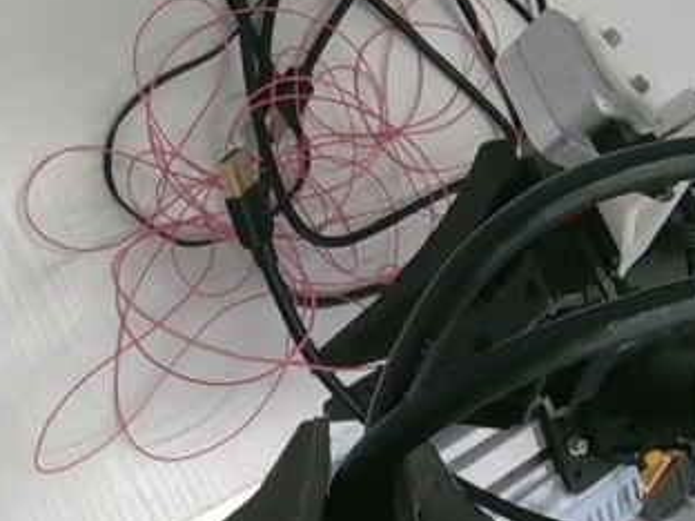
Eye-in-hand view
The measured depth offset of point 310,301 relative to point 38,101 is 7.0 cm.
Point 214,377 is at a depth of 46.6 cm.
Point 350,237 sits 49.1 cm from the camera.
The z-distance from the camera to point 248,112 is 48.4 cm.
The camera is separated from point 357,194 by 51.7 cm.
